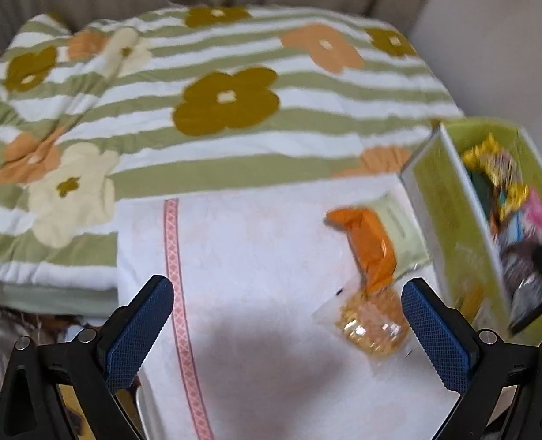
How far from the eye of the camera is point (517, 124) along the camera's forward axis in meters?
0.639

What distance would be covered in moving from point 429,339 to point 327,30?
1.007 metres

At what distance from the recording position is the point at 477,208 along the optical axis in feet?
0.764

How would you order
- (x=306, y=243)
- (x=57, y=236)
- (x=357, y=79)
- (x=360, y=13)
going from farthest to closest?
(x=360, y=13)
(x=357, y=79)
(x=57, y=236)
(x=306, y=243)

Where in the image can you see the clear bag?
[370,323]

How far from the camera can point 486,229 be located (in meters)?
0.224

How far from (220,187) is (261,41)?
56.1cm

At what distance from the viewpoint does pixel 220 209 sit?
339 millimetres

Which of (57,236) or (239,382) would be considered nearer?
(239,382)

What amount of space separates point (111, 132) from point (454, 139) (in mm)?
721

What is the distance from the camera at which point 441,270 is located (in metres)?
0.317

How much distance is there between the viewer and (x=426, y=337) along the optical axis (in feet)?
0.270

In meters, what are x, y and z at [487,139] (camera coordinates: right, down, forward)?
(0.351, -0.126, 0.324)

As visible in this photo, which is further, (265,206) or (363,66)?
(363,66)

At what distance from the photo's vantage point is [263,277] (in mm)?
310

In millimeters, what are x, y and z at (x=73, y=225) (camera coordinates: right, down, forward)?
(-402, 19, 445)

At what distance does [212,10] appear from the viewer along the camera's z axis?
85.0cm

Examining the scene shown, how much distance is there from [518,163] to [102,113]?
97.7 centimetres
